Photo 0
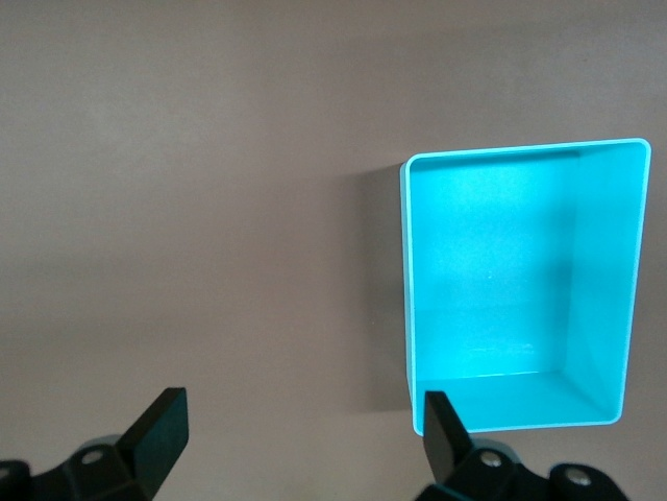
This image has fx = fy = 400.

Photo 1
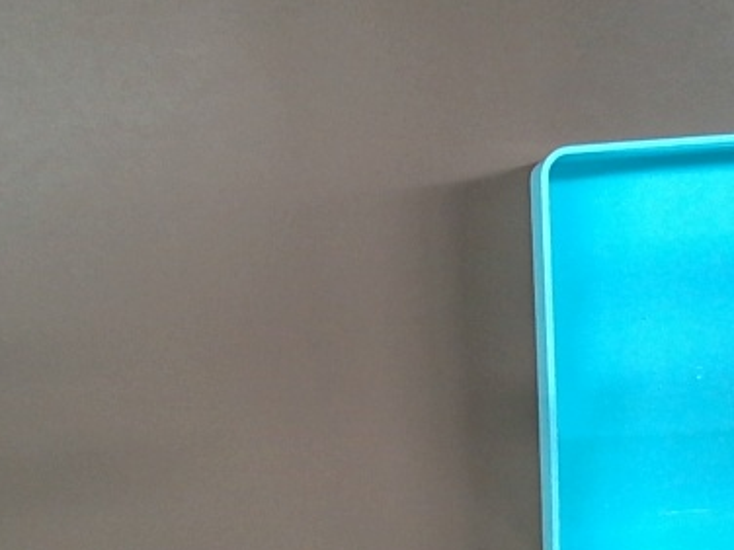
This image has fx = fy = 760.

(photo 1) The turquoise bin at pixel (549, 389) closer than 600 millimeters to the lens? yep
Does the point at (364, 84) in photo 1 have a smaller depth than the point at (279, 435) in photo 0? yep
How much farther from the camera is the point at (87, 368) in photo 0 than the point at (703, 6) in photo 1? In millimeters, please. 83
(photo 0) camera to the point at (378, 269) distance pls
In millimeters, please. 528
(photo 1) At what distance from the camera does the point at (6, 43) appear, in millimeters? 506
